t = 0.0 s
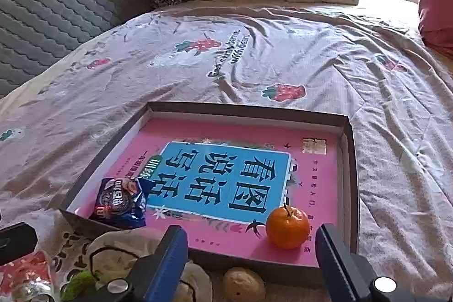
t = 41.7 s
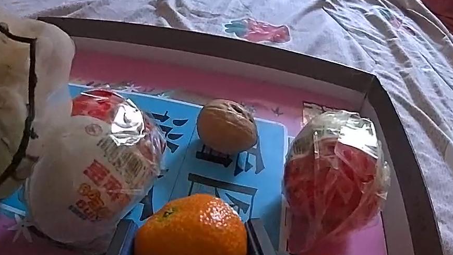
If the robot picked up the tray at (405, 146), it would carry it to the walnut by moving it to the left in the frame.
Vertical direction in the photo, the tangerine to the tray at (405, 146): up.
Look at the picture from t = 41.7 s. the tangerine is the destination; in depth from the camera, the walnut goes closer
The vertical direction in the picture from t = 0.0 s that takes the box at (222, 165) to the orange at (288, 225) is down.
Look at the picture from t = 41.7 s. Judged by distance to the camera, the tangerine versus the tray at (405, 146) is closer.
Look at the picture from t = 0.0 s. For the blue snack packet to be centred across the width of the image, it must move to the right.
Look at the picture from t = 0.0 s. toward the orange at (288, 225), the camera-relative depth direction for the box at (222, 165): closer
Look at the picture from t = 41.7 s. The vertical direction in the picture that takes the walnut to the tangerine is down.
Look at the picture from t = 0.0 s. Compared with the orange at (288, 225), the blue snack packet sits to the left in the photo.
